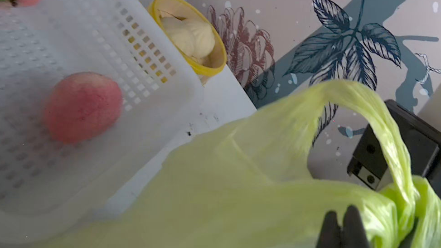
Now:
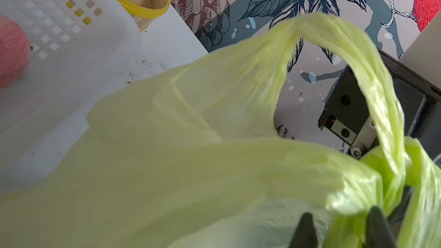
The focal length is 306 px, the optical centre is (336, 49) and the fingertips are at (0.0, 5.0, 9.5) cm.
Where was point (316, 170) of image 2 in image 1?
[342, 201]
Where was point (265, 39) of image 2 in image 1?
[300, 98]
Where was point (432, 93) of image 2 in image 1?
out of view
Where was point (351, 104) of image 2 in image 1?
[375, 152]
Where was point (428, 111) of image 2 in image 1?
out of view
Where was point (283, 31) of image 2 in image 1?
[313, 92]
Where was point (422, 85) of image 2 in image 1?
[437, 137]
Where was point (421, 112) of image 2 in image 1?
[434, 159]
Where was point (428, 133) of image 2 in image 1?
[439, 177]
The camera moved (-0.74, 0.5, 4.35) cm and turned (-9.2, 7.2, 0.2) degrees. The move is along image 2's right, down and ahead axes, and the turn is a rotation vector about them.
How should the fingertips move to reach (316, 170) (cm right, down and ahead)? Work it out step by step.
Same point in image 1: (342, 201)
Lens distortion: small, but non-square pixels can throw off triangulation
Estimated depth ≈ 9.1 cm
Right of the camera ≈ -0.6 cm
Down from the camera ≈ 3.4 cm
Offset = (right, down, depth) − fingertips = (-0.6, 3.4, 9.1) − (0.0, 5.0, 9.5) = (-0.6, -1.6, -0.4) cm
Between the fingers? maybe
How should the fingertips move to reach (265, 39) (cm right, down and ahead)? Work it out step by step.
Same point in image 1: (300, 98)
Lens distortion: small, but non-square pixels can throw off triangulation
Estimated depth ≈ 11.9 cm
Right of the camera = (x − centre x) × depth ÷ focal length = (265 − 336) × 11.9 ÷ 306 = -2.8 cm
Down from the camera = (y − centre y) × depth ÷ focal length = (39 − 49) × 11.9 ÷ 306 = -0.4 cm
Offset = (right, down, depth) − fingertips = (-2.8, -0.4, 11.9) − (0.0, 5.0, 9.5) = (-2.8, -5.4, 2.4) cm
Between the fingers? no
